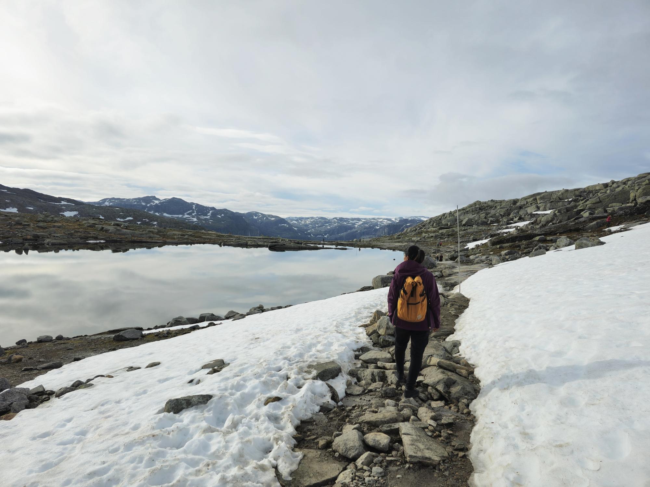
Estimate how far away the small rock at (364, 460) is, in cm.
475.4
